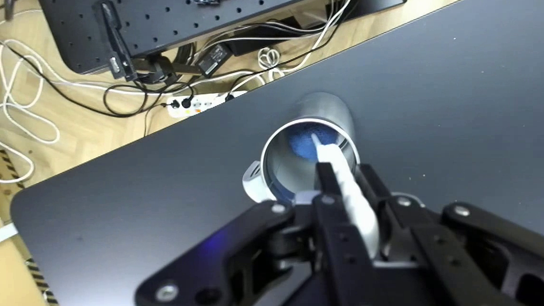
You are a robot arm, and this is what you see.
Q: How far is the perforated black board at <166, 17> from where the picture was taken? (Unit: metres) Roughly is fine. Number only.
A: 0.46
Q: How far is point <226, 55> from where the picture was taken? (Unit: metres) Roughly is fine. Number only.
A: 1.24
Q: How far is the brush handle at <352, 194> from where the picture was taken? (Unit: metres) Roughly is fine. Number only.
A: 0.14
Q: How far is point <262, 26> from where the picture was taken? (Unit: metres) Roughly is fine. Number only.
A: 1.19
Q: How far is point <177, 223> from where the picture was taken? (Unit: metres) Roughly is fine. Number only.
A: 0.59
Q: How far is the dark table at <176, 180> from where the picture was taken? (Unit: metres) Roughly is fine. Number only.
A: 0.57
